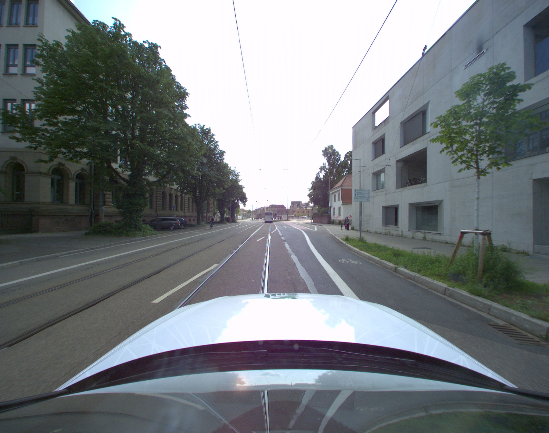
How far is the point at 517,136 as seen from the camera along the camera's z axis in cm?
464

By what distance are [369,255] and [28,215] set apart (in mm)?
24043

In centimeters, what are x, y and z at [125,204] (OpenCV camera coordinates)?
(-1185, -81, 1596)

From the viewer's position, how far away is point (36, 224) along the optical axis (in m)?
15.6

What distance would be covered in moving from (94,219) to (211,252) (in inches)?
750

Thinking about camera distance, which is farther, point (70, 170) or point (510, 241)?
point (70, 170)

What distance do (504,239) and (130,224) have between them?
76.2 feet

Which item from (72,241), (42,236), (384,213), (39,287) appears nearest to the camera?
(39,287)

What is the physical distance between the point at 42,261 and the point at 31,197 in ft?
44.0

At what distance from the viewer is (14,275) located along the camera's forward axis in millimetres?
5693

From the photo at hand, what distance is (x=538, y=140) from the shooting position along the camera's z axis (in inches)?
434

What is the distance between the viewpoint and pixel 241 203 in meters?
65.5

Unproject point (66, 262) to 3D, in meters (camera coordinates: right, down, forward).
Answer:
(-7.50, 1.64, 7.28)

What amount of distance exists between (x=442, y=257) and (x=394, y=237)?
11.8 m

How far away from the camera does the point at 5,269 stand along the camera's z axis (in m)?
6.62

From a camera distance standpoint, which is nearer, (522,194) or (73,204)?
(522,194)

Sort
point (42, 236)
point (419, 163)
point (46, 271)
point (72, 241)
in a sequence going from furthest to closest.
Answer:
point (419, 163) > point (42, 236) > point (72, 241) > point (46, 271)

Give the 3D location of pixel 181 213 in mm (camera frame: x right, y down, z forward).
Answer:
(-18525, -441, 39458)

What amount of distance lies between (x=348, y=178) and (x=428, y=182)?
3150 cm

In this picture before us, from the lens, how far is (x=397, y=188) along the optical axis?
17.7 m

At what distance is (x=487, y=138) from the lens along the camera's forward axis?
435 centimetres

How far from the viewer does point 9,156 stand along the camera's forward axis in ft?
51.9

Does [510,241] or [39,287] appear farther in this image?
[510,241]
